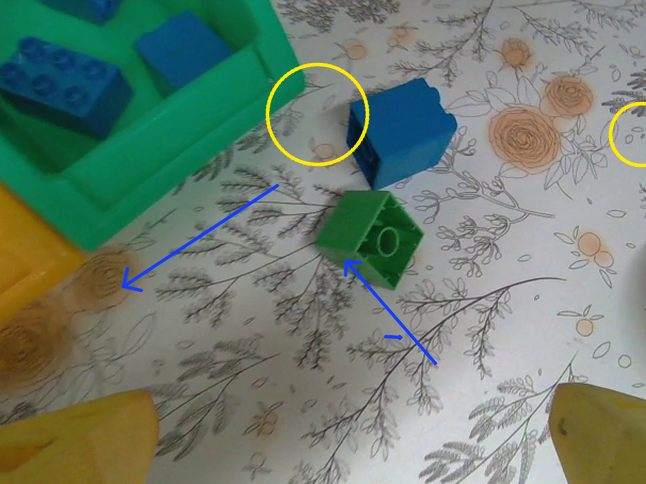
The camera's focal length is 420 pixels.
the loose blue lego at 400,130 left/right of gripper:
right
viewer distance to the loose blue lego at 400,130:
18.3 centimeters
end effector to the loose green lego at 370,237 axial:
9.7 centimeters
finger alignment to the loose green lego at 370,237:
0.9 centimeters right, 0.0 centimeters up
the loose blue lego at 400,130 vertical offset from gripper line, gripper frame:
4.2 centimeters up
